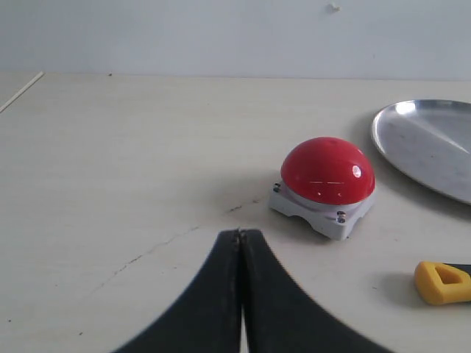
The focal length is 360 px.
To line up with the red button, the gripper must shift right.
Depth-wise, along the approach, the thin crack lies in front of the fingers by 0.190 metres.
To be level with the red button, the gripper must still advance 0.192 metres.
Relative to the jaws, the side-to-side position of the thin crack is 0.082 metres left.
